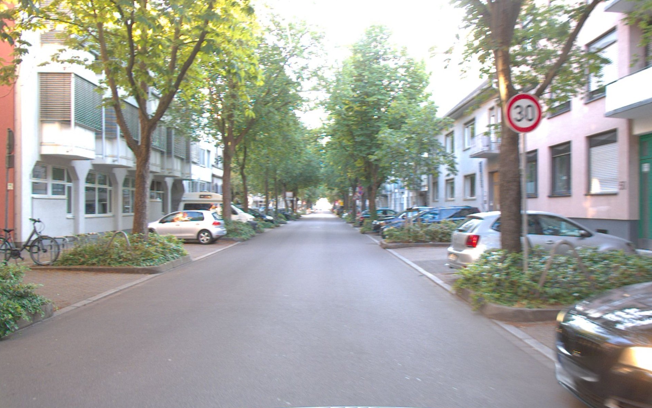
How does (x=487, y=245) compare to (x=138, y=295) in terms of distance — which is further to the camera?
(x=487, y=245)

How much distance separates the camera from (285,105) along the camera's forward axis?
30.8m

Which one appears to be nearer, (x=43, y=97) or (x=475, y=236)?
(x=475, y=236)

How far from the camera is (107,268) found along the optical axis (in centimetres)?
1367

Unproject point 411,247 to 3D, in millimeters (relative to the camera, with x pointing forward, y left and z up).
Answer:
(21529, -3345, -1602)

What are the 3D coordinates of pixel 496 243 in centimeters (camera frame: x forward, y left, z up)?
(1115, -344, -76)

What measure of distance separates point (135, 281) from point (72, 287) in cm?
152

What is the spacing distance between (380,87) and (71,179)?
55.2 feet

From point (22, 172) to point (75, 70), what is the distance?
4.06 m

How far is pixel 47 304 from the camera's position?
8326mm

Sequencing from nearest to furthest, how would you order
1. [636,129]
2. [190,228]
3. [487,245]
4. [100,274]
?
1. [487,245]
2. [100,274]
3. [636,129]
4. [190,228]

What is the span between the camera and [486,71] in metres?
11.6

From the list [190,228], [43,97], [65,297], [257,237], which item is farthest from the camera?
[257,237]

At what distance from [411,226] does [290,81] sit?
992 centimetres

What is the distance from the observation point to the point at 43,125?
21080 millimetres

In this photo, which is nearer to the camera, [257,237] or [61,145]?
[61,145]

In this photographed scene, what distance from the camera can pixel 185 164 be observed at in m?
37.9

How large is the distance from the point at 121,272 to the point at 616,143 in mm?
15077

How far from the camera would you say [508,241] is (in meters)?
9.27

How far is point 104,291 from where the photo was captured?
1084 centimetres

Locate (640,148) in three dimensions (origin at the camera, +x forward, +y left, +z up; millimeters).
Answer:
(16369, -9346, 1569)

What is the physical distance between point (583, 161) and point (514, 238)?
11891 mm

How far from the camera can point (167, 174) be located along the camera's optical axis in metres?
35.2
